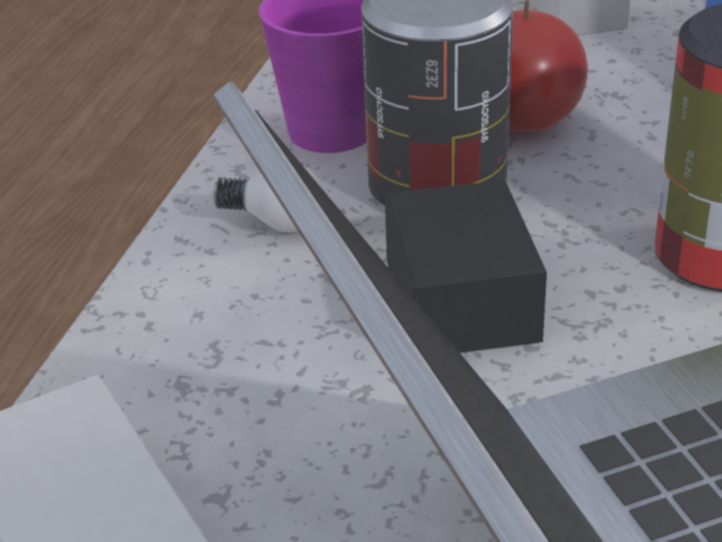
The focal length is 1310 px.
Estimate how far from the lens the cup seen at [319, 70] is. 70.1 cm
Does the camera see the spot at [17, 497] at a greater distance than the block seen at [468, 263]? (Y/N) N
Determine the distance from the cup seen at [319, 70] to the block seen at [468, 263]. 17.5 cm
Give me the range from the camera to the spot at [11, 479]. 48.5 cm
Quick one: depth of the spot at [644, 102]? 77.3 cm
